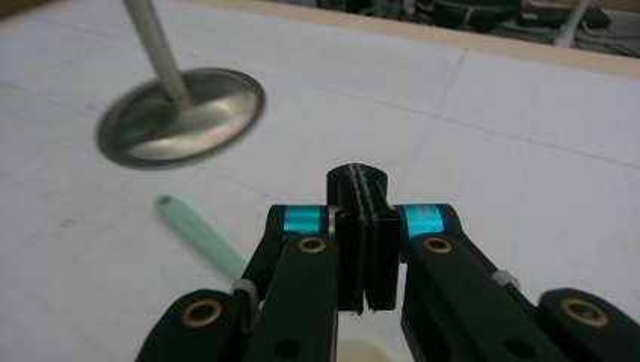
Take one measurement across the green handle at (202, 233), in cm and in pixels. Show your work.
True size ≈ 1.6 cm
Endpoints: (191, 245), (210, 226)
Apparent size = sqrt((210 - 191)^2 + (245 - 226)^2) = 27 px
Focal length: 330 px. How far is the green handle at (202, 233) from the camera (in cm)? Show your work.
Distance = focal length * true size / apparent size = 330 * 1.6 / 27 = 19.6 cm
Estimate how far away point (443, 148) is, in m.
0.241
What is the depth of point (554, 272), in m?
0.172
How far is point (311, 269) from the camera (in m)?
0.064
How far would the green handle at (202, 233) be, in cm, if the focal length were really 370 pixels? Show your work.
Distance = focal length * true size / apparent size = 370 * 1.6 / 27 = 21.9 cm
